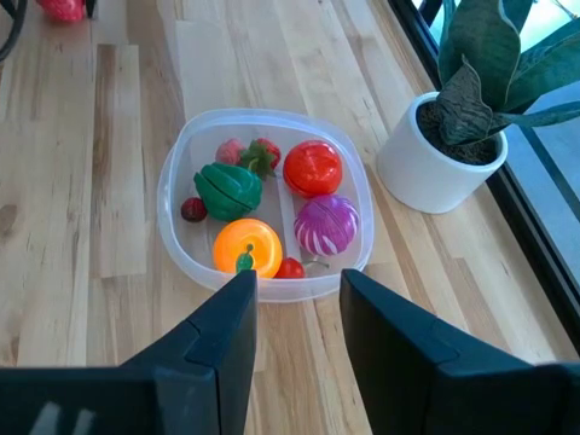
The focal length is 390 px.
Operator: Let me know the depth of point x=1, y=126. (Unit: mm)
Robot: 342 mm from the camera.
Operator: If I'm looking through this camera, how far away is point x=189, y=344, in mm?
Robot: Point x=189, y=344 sits about 64 mm away.
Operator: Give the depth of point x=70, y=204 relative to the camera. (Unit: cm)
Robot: Maybe 32.1 cm.
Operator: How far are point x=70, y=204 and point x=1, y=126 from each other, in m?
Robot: roughly 0.109 m
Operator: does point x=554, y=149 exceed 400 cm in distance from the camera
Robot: No.
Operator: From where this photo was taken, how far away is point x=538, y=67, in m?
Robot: Looks like 0.304 m.
